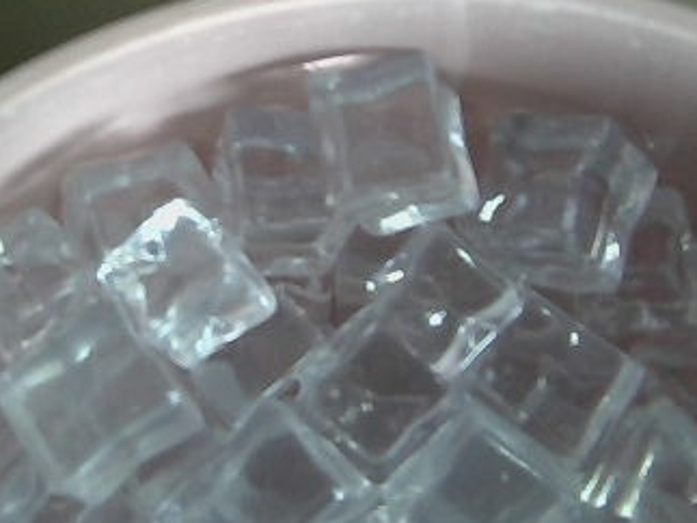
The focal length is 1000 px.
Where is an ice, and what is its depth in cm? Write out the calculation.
Location: (389, 119)
Edge pixels: (373, 60), (414, 224)
Size in the image = √((414 - 373)² + (224 - 60)²) = 169 px
Real size ≈ 2.7 cm
Depth = focal length × real size / size in the image = 1000 × 2.7 / 169 = 16.0 cm
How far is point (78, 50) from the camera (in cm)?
11.5
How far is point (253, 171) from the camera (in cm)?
16.6
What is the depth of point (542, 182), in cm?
16.1
